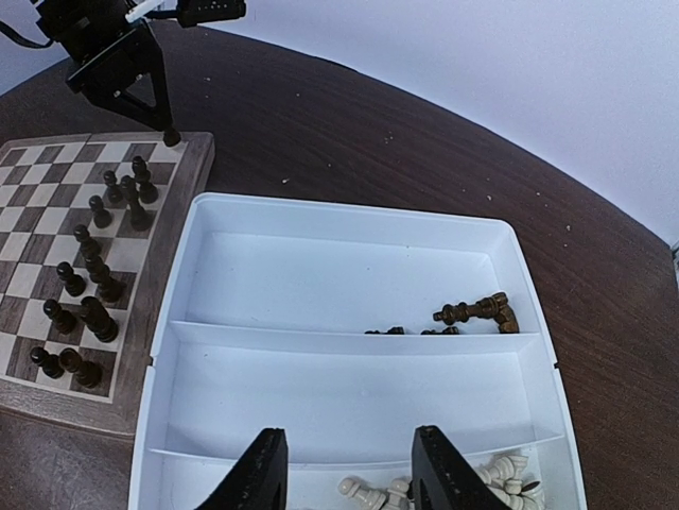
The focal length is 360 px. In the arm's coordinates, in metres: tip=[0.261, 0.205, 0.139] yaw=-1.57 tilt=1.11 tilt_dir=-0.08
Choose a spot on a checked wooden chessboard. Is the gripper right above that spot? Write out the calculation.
Checked wooden chessboard: at (50, 175)
Where the gripper would land: (319, 474)
Gap right in the image ≈ -0.281 m
Gap up in the image ≈ 0.216 m
Image right, in the arm's axes = (cos(yaw), sin(yaw)) = (cos(-1.57), sin(-1.57)) = (0.001, -1.000)
Image up, in the arm's axes = (-sin(yaw), cos(yaw)) = (1.000, 0.001)
Move = gap right × image right + gap up × image up = -0.281 × (0.001, -1.000) + 0.216 × (1.000, 0.001) = (0.216, 0.281) m
New position = tip + move = (0.261, 0.205) + (0.216, 0.281) = (0.477, 0.486) m
Length of the move = √(0.216² + 0.281²) = 0.354 m
Lined up (within 0.02 m)? 0.354 ≥ 0.02, so no
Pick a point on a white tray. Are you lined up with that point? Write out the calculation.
White tray: at (279, 284)
Where the gripper would land: (319, 474)
Gap right in the image ≈ -0.033 m
Gap up in the image ≈ 0.136 m
Image right, in the arm's axes = (cos(yaw), sin(yaw)) = (cos(-1.57), sin(-1.57)) = (0.001, -1.000)
Image up, in the arm's axes = (-sin(yaw), cos(yaw)) = (1.000, 0.001)
Move = gap right × image right + gap up × image up = -0.033 × (0.001, -1.000) + 0.136 × (1.000, 0.001) = (0.136, 0.033) m
New position = tip + move = (0.261, 0.205) + (0.136, 0.033) = (0.397, 0.238) m
Length of the move = √(0.136² + 0.033²) = 0.140 m
Lined up (within 0.02 m)? 0.140 ≥ 0.02, so no
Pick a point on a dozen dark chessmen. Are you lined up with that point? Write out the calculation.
Dozen dark chessmen: at (92, 313)
Where the gripper would land: (319, 474)
Gap right in the image ≈ -0.139 m
Gap up in the image ≈ 0.067 m
Image right, in the arm's axes = (cos(yaw), sin(yaw)) = (cos(-1.57), sin(-1.57)) = (0.001, -1.000)
Image up, in the arm's axes = (-sin(yaw), cos(yaw)) = (1.000, 0.001)
Move = gap right × image right + gap up × image up = -0.139 × (0.001, -1.000) + 0.067 × (1.000, 0.001) = (0.067, 0.139) m
New position = tip + move = (0.261, 0.205) + (0.067, 0.139) = (0.328, 0.344) m
Length of the move = √(0.067² + 0.139²) = 0.154 m
Lined up (within 0.02 m)? 0.154 ≥ 0.02, so no
